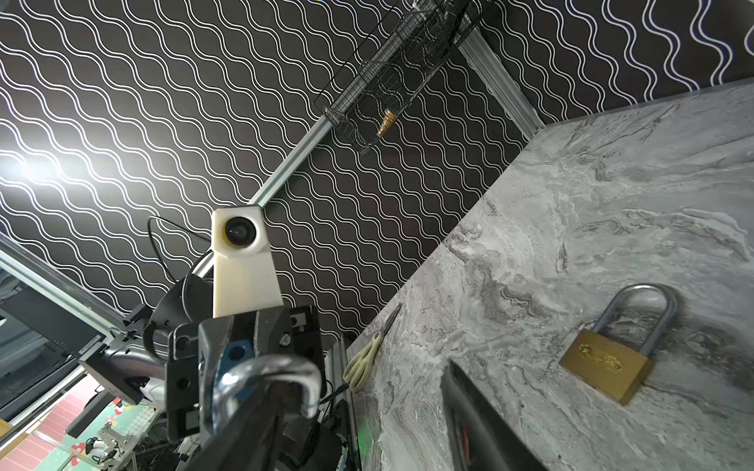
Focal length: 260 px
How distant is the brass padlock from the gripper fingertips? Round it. 28 centimetres
